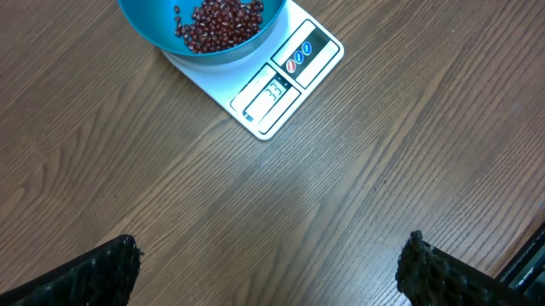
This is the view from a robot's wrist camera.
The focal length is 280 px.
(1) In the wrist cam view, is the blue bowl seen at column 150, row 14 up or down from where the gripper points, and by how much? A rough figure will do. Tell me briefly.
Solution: A correction of 78 mm up.
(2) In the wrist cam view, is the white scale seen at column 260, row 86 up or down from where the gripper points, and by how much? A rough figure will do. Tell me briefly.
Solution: A correction of 1 mm up.
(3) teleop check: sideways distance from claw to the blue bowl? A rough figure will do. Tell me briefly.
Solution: Should be 131 mm left.
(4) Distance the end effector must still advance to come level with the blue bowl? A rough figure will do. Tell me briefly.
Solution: Looks like 256 mm.
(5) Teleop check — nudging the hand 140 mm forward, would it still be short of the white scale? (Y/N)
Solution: Y
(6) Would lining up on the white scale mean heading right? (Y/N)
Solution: N
